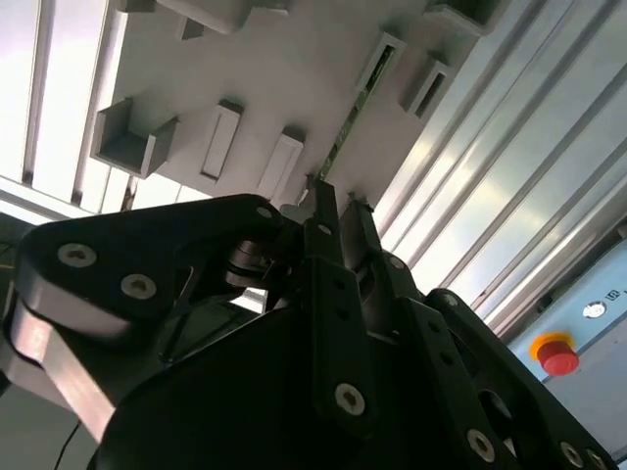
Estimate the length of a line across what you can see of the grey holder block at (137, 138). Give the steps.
Physical size ≈ 4.9 cm
Edge pixels: (96, 121), (168, 152)
Apparent size = sqrt((168 - 96)^2 + (152 - 121)^2) = 78 px
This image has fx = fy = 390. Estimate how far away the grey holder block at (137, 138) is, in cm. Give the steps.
Depth = focal length * physical size / apparent size = 390 * 4.9 / 78 = 24.5 cm
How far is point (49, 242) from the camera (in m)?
0.072
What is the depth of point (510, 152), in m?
0.284
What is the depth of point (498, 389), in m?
0.099
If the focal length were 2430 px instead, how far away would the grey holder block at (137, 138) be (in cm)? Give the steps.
Depth = focal length * physical size / apparent size = 2430 * 4.9 / 78 = 152.7 cm
